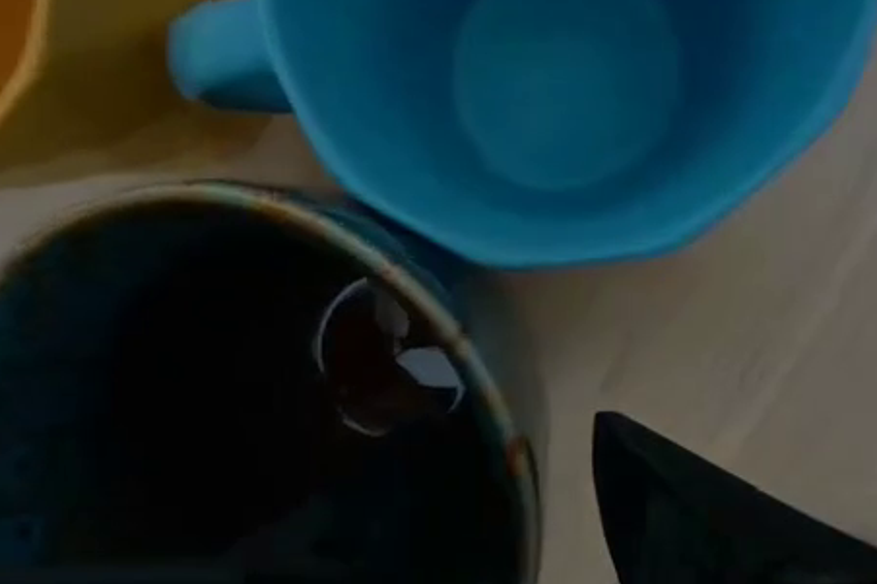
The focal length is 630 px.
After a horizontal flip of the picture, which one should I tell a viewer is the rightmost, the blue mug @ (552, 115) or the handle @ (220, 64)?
the handle

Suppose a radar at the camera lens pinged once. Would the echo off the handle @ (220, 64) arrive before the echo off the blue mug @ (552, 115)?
yes

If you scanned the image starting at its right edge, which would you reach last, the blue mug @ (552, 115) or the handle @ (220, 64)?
the handle

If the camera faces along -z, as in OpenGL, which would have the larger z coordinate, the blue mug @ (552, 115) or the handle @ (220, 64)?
the handle

